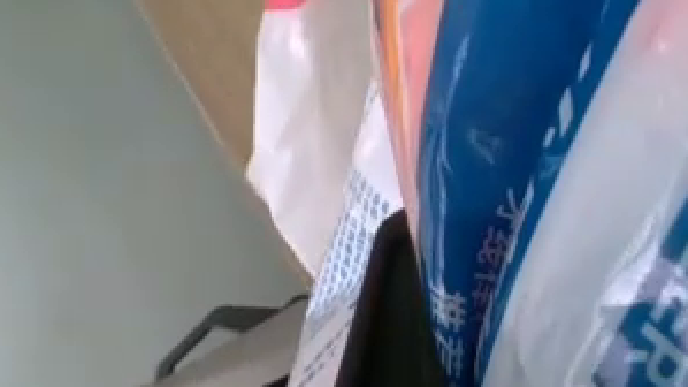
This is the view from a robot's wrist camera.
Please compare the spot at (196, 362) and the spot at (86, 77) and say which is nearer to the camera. I'd say the spot at (196, 362).
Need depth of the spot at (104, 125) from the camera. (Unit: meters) The depth is 1.40 meters.
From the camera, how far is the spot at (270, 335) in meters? Roughly 1.15 meters from the viewpoint.
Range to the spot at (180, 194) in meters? Maybe 1.30 meters.
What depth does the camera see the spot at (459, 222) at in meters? Maybe 0.07 meters.
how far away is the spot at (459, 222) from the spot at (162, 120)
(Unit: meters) ~1.33 meters
